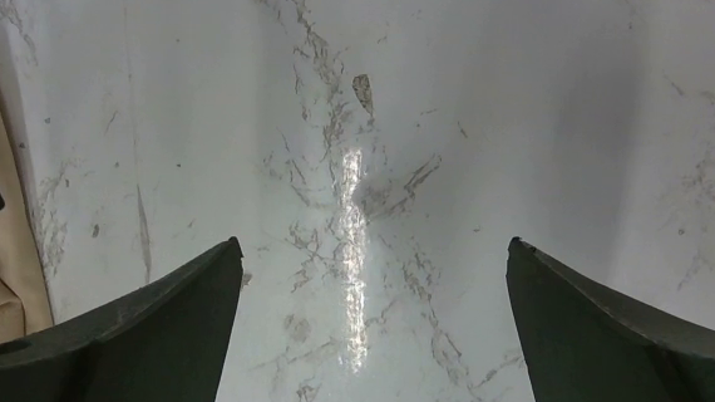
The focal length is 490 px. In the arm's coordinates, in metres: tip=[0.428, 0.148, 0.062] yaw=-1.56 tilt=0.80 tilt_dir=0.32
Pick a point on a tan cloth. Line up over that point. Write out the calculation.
Tan cloth: at (14, 304)
Spot straight below the gripper: (408, 225)
Gap right in the picture ≈ -0.209 m
Gap up in the picture ≈ -0.052 m
Picture right, in the arm's axes = (cos(yaw), sin(yaw)) = (cos(-1.56), sin(-1.56)) = (0.011, -1.000)
Picture up, in the arm's axes = (-sin(yaw), cos(yaw)) = (1.000, 0.011)
Move = gap right · picture right + gap up · picture up = -0.209 · (0.011, -1.000) + (-0.052) · (1.000, 0.011) = (-0.054, 0.208) m
New position = tip + move = (0.428, 0.148) + (-0.054, 0.208) = (0.374, 0.356) m
Distance to move = √((-0.054)² + 0.208²) = 0.215 m
Lined up before the move (within 0.02 m)? 0.215 ≥ 0.02, so no
